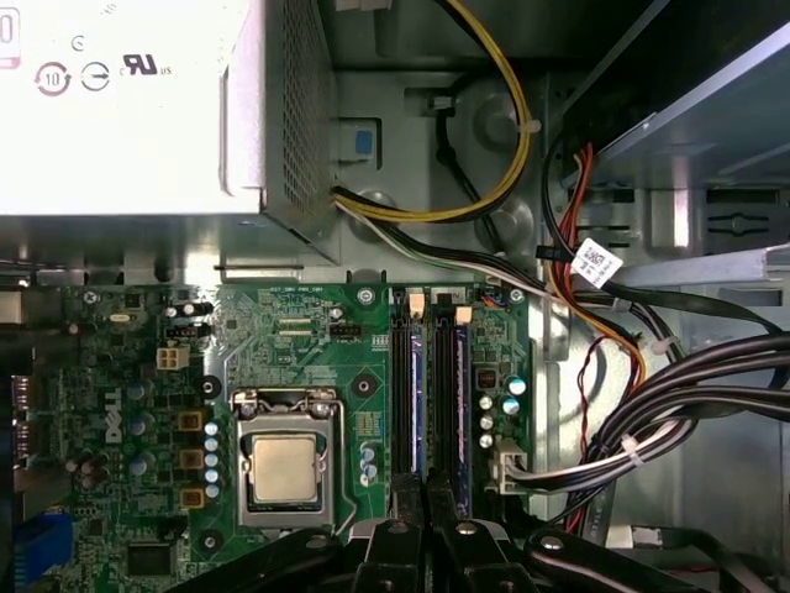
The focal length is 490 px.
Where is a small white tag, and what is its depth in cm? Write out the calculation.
Pixel: (594, 262)
Edges: (577, 251), (611, 275)
Span in pixels = √((611 − 577)² + (275 − 251)²) = 42 px
Actual span ≈ 1.3 cm
Distance = focal length × actual span ÷ span in pixels = 490 × 1.3 ÷ 42 = 15.2 cm
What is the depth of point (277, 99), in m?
0.106
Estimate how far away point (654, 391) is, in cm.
17.7
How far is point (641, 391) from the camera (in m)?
0.180
